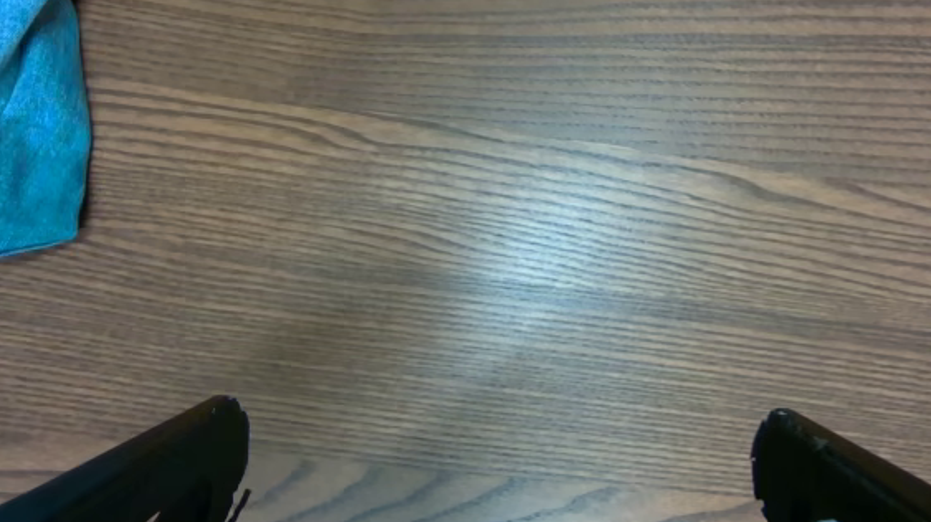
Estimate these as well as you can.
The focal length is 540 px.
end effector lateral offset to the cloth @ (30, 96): left: 7.8 inches
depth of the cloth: 8.8 inches
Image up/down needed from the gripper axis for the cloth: up
